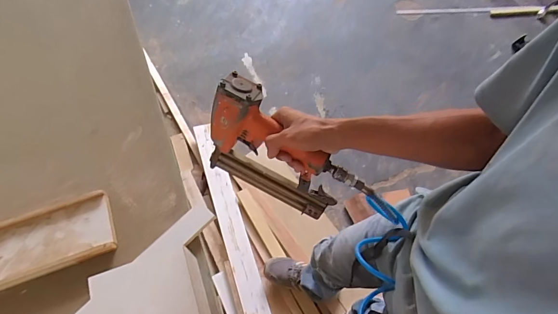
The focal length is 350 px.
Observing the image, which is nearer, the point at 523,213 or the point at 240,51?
the point at 523,213

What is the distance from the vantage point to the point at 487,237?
33.5 cm

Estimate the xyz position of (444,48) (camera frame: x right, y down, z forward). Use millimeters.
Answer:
(924, -604, 1956)

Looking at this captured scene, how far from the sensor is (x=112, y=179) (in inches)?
27.52

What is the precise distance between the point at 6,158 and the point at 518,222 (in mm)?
852

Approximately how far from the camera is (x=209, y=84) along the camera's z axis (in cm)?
177.6

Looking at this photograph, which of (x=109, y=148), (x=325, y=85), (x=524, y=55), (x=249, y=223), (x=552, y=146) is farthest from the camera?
(x=325, y=85)

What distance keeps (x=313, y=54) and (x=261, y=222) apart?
0.975 m

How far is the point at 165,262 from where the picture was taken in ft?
1.749

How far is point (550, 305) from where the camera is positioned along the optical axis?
25.0 cm

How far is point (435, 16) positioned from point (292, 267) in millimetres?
1692

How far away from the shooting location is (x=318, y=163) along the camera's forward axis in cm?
53.0

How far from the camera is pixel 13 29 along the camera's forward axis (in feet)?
2.531

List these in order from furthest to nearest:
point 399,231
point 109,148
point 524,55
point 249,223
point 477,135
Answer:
point 249,223
point 109,148
point 399,231
point 477,135
point 524,55

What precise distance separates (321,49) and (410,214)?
1490 mm

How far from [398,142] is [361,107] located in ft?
4.351

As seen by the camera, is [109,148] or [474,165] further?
[109,148]

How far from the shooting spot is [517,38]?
195.9 cm

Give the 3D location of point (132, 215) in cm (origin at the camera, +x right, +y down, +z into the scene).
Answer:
(-27.2, 10.9, 65.3)

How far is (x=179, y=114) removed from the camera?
1.690 metres

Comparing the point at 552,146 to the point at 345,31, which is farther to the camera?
the point at 345,31

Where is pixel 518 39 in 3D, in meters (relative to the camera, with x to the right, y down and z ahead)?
(1.336, -0.654, 1.953)

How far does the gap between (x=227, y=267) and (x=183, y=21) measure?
1336 millimetres
